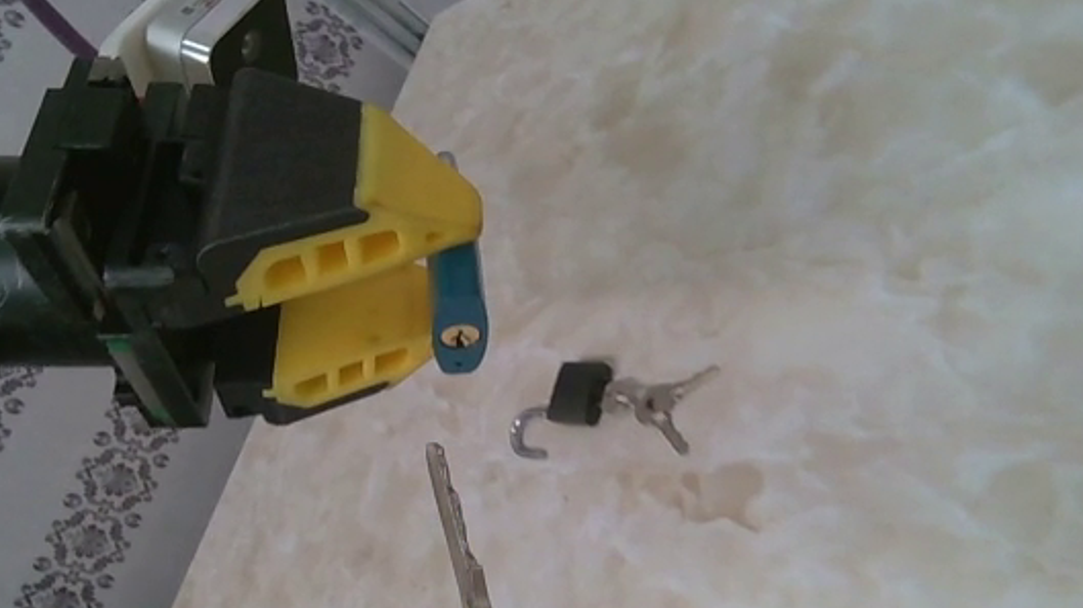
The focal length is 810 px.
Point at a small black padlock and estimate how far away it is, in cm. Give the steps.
Pixel: (580, 394)
Edge pixels: (570, 424), (589, 362)
Apparent size = √((589 - 570)² + (424 - 362)²) = 65 px
Physical size ≈ 3.3 cm
Depth = focal length · physical size / apparent size = 810 · 3.3 / 65 = 41.1 cm
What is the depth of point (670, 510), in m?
0.340
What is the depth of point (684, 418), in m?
0.355
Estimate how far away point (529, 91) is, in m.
0.597
